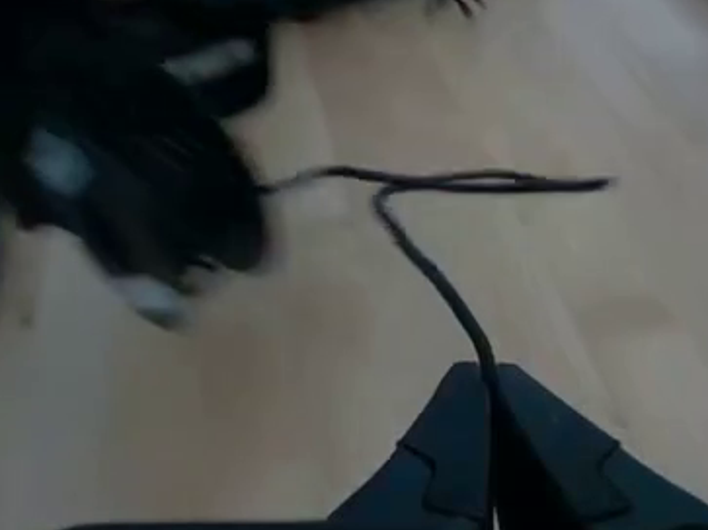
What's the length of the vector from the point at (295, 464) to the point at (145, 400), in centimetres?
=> ~8.4 cm
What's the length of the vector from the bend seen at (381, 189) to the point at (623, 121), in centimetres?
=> ~15.1 cm
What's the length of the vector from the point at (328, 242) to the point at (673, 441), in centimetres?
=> ~19.6 cm
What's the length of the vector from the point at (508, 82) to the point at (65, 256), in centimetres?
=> ~28.9 cm
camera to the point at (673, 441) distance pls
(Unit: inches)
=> ~9.4 in
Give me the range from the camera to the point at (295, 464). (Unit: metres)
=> ~0.268 m
